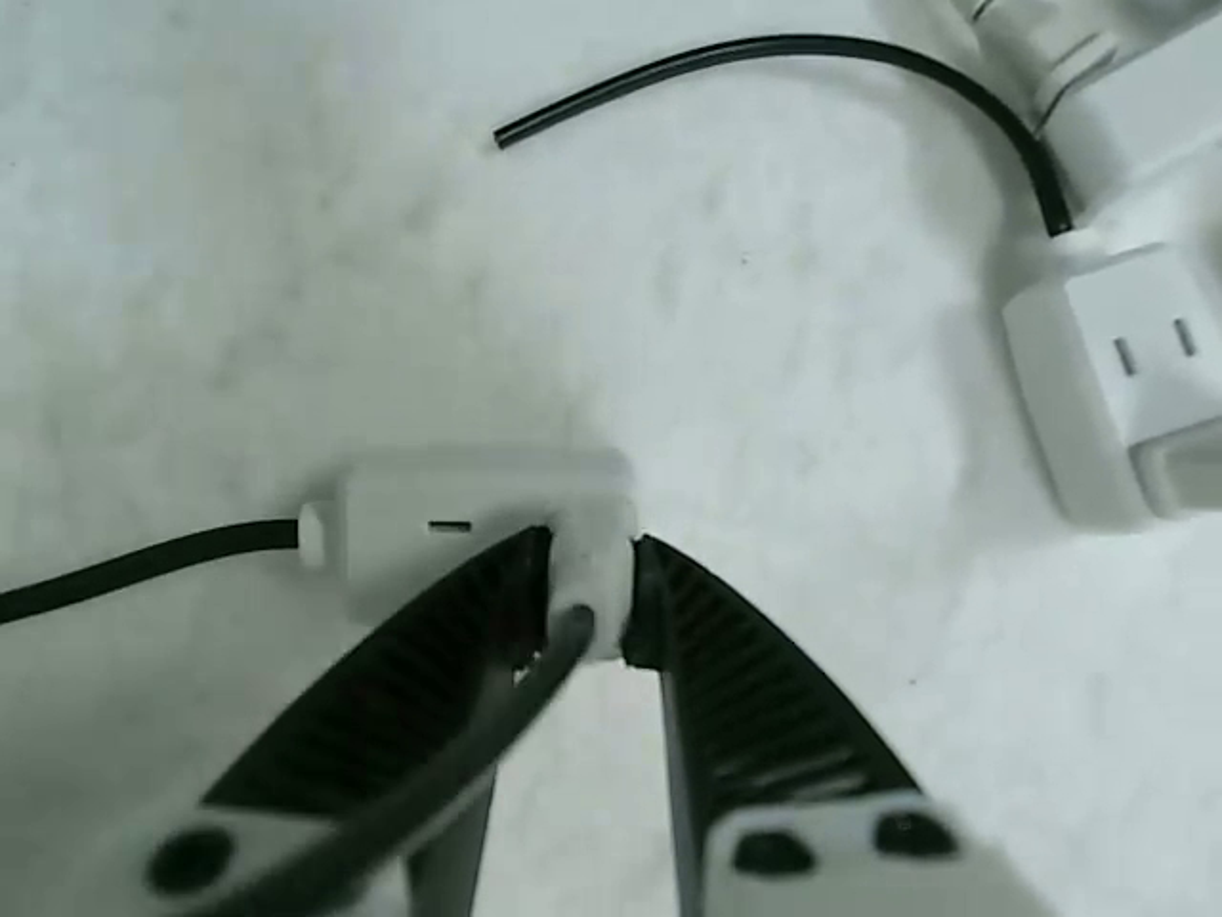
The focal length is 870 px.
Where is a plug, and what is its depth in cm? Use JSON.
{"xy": [1117, 339], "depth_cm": 15.6}
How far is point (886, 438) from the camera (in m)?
0.162
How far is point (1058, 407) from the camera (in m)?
0.159
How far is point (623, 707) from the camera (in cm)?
15.6
